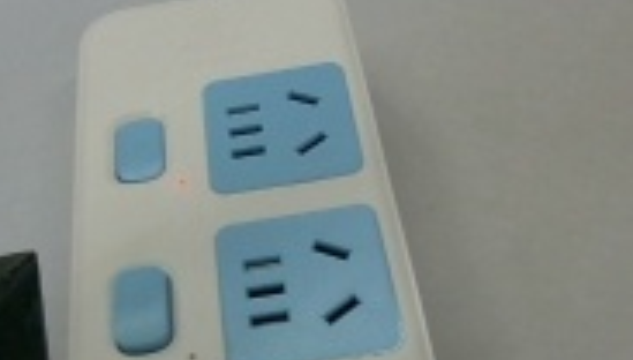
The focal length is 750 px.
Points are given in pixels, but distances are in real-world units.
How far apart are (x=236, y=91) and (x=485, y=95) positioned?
77 millimetres

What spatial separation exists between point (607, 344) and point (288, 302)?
77mm

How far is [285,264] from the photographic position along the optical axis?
15.9 cm

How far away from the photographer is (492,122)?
215 millimetres

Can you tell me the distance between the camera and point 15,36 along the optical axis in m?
0.248

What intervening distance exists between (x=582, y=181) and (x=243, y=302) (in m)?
0.101

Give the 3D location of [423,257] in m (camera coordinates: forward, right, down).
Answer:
(0.191, 0.027, 0.020)

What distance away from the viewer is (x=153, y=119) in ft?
0.600

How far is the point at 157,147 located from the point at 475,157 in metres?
0.087

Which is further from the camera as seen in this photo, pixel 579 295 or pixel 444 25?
pixel 444 25

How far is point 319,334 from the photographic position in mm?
150

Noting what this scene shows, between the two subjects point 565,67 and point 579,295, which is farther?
point 565,67

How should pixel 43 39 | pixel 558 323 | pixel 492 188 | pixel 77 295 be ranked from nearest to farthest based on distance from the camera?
pixel 77 295
pixel 558 323
pixel 492 188
pixel 43 39

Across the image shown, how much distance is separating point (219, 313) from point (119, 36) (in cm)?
8.8

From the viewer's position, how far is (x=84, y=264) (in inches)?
6.37

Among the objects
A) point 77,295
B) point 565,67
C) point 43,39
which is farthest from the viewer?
point 43,39

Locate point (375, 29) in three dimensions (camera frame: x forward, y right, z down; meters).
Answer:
(0.240, 0.018, -0.047)

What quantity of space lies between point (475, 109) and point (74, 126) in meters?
0.118

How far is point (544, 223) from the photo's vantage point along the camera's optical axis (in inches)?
7.67

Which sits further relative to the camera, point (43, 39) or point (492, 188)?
point (43, 39)

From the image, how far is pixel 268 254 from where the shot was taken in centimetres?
16.0

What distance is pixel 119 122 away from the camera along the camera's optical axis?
18.4cm

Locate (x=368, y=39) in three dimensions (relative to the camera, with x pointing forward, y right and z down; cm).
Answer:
(23.8, 1.6, -4.3)
